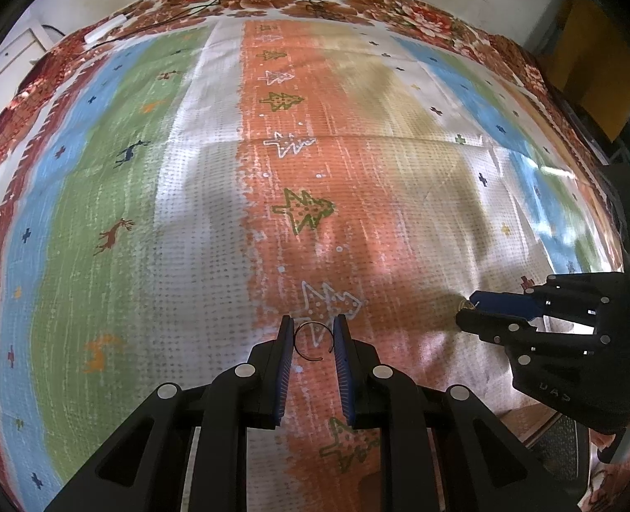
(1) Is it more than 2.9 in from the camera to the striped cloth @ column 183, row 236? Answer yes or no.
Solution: yes
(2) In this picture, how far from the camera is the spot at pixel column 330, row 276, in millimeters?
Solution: Approximately 156 mm.
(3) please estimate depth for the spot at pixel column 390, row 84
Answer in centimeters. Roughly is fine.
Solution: 27 cm from the camera.
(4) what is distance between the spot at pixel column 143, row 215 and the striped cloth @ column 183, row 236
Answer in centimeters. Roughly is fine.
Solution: roughly 4 cm
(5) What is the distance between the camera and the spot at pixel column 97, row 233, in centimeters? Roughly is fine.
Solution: Roughly 14 cm.
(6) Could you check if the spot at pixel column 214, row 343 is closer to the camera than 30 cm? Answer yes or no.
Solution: yes
